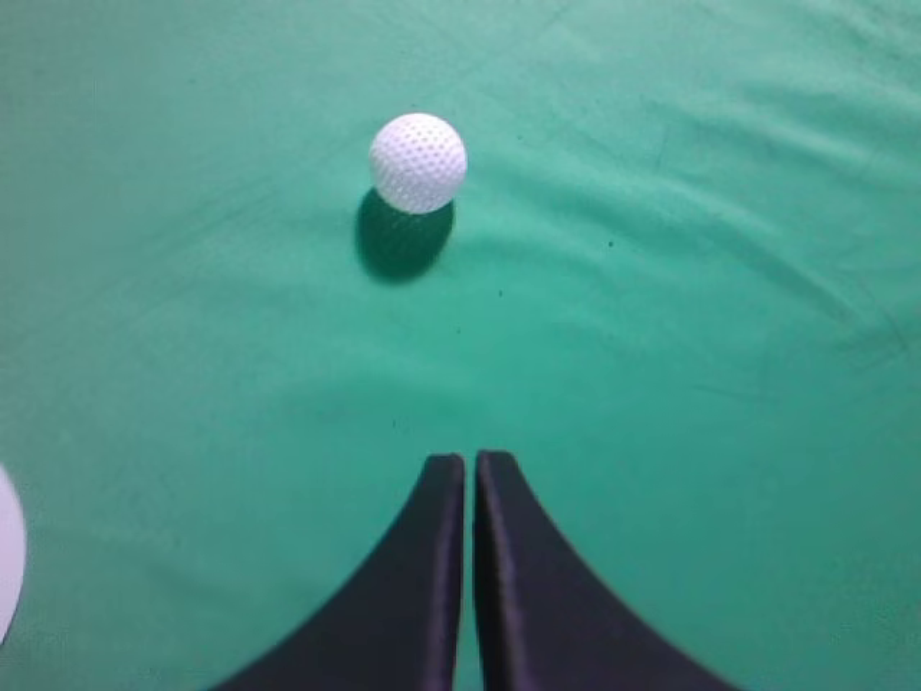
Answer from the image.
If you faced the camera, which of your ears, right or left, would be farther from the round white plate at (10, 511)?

Left.

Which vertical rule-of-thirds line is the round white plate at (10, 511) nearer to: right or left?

Left.

